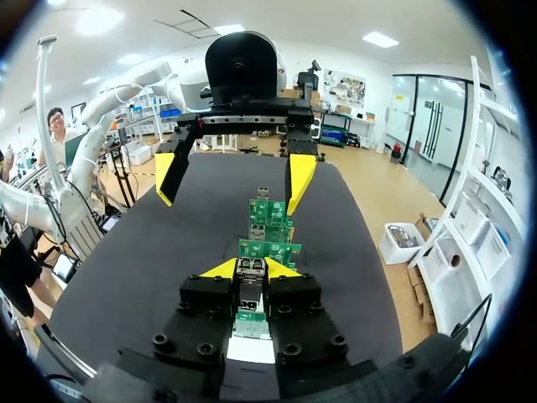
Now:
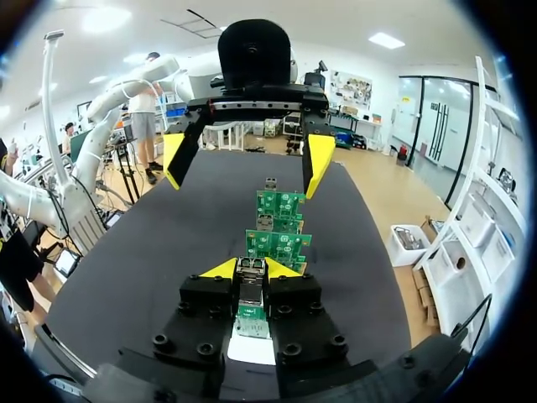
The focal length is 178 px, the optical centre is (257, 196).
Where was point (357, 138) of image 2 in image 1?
[350, 136]
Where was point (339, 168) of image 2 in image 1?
[331, 169]
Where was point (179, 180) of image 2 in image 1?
[171, 197]
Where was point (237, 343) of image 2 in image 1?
[236, 343]
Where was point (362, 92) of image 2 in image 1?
[356, 91]
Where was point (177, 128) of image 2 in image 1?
[167, 146]
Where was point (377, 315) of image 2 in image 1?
[368, 314]
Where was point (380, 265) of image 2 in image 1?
[371, 266]
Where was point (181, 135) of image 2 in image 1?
[171, 155]
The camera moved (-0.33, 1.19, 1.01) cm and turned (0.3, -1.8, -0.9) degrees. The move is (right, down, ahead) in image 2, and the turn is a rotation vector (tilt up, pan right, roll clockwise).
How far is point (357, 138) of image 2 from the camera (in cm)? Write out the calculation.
Same point in image 1: (350, 136)
Lens distortion: too large to triangulate
Depth ~ 336.0 cm
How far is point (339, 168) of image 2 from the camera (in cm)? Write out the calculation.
Same point in image 1: (331, 169)
Lens distortion: too large to triangulate
Depth ~ 66.5 cm
